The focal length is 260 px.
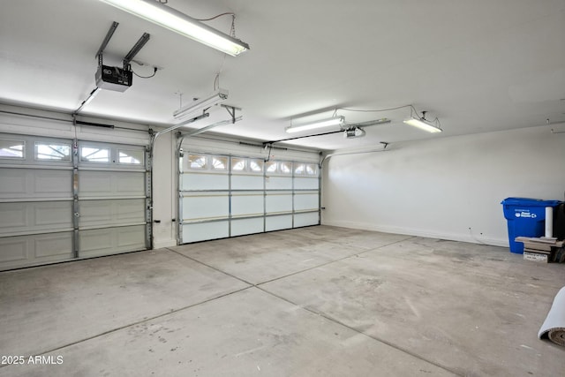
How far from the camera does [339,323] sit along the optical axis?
2521mm

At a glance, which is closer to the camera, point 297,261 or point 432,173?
point 297,261

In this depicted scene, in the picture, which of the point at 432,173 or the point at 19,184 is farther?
the point at 432,173

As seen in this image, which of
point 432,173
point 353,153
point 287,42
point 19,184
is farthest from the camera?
point 353,153

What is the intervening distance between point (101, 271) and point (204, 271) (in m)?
1.60

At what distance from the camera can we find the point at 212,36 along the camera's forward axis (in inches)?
70.8

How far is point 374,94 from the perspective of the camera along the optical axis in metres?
3.53

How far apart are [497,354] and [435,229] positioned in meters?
5.21

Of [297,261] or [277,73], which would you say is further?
[297,261]

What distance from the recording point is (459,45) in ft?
7.52

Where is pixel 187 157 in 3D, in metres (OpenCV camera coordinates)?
(-2.19, -0.71, 6.02)

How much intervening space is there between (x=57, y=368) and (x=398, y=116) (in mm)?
5271

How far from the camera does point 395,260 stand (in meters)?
4.68

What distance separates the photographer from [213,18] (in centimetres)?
195

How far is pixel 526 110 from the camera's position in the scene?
4.25 meters

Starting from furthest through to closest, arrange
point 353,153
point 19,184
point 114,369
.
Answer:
1. point 353,153
2. point 19,184
3. point 114,369

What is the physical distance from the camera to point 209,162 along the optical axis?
6391 mm

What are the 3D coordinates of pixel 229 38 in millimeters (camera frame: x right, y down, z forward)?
(-369, -1054, 1827)

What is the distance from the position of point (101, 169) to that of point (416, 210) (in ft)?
24.4

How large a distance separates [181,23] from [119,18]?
67cm

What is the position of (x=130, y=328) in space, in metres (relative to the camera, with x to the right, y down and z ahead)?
(-1.42, 1.31, 2.42)

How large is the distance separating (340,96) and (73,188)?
189 inches

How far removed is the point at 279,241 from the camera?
6406 millimetres
